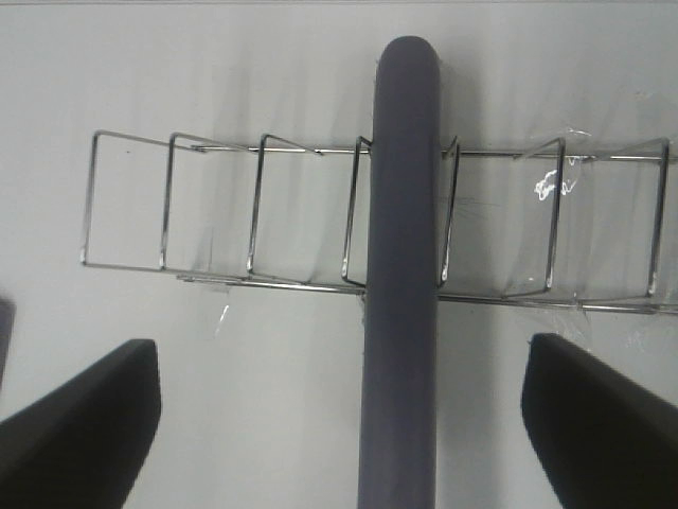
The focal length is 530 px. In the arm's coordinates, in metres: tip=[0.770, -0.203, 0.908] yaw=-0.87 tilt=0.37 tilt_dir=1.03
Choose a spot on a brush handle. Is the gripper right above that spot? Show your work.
Brush handle: pixel (400, 265)
Going straight down, the gripper lands at: (371, 284)
Offset right in the picture ≈ 0.016 m
Offset up in the picture ≈ 0.017 m
Picture right, in the arm's axes = (cos(yaw), sin(yaw)) = (cos(-0.87), sin(-0.87)) = (0.645, -0.764)
Picture up, in the arm's axes = (-sin(yaw), cos(yaw)) = (0.764, 0.645)
Move = offset right × picture right + offset up × picture up = 0.016 × (0.645, -0.764) + 0.017 × (0.764, 0.645) = (0.023, -0.001) m
New position = tip + move = (0.770, -0.203) + (0.023, -0.001) = (0.793, -0.204) m
Length of the move = √(0.023² + (-0.001)²) = 0.023 m
Lined up (within 0.02 m)? 0.023 ≥ 0.02, so no
